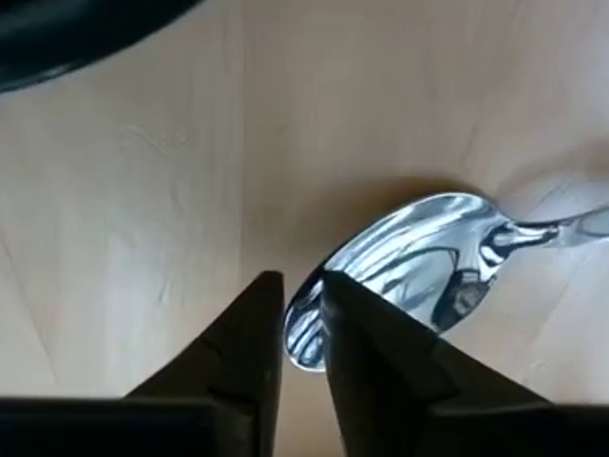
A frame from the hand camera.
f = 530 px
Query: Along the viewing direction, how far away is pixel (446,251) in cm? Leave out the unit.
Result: 13.2
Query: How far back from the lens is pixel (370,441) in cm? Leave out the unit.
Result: 8.4
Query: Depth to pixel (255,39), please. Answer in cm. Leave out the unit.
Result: 9.1
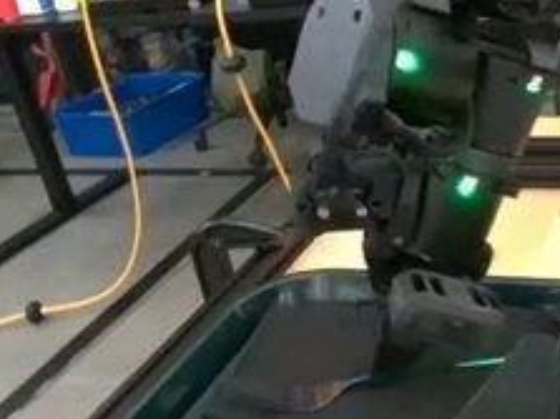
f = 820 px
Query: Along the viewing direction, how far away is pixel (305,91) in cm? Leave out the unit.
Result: 41.4
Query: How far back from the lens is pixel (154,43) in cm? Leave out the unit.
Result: 381.9
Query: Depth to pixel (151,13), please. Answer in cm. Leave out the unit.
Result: 224.3
